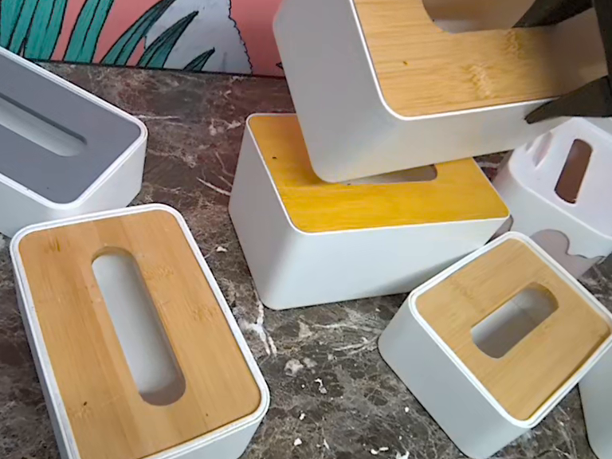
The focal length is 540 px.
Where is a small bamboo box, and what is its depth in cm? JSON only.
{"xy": [156, 394], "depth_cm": 33.0}
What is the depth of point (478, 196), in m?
0.456
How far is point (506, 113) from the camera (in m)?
0.317
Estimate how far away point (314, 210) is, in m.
0.396
